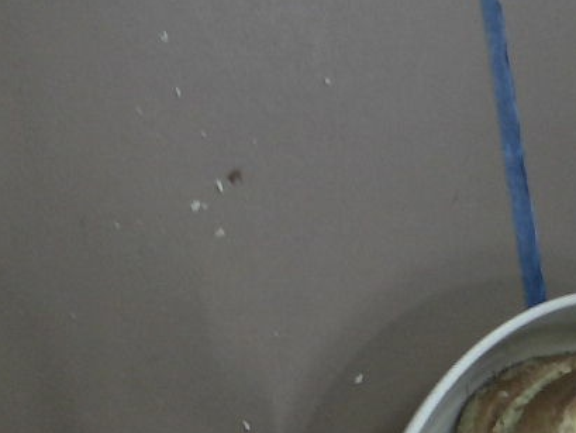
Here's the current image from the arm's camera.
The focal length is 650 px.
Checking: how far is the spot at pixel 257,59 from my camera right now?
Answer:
22.7 cm
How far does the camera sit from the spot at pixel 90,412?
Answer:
18.7 cm
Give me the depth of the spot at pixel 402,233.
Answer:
23.0 cm
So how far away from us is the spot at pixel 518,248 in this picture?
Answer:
24.4 cm
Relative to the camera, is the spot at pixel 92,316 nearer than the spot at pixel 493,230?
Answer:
yes
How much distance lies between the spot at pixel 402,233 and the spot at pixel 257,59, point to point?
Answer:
7.8 cm
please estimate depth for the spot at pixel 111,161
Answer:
20.4 cm
